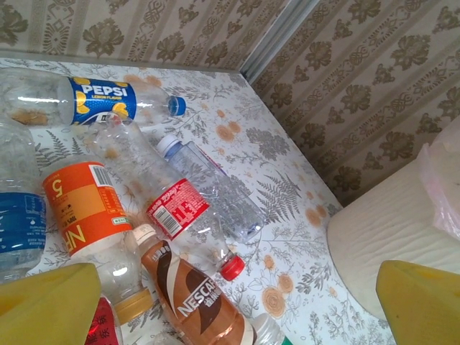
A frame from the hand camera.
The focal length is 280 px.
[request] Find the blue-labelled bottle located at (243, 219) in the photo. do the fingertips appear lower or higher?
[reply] lower
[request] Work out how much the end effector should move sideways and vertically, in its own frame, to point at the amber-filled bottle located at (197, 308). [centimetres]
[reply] left 3.5; down 15.3
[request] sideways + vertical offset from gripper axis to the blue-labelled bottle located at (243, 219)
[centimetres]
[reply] right 1.3; down 17.4
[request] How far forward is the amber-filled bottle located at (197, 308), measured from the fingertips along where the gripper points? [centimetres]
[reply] 10.7
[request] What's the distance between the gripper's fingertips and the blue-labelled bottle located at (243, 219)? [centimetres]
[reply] 32.8
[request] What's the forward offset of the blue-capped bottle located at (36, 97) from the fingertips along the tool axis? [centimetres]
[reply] 23.0
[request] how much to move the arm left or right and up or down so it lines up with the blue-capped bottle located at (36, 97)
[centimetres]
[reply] left 21.2; up 1.5
